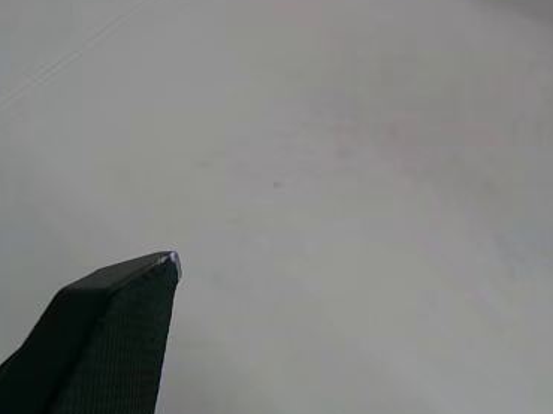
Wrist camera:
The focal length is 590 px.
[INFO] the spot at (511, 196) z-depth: 0.237m
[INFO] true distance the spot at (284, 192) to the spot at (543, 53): 0.140m
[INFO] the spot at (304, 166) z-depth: 0.265m
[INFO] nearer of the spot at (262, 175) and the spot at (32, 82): The spot at (262, 175)
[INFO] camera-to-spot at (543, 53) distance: 0.270m
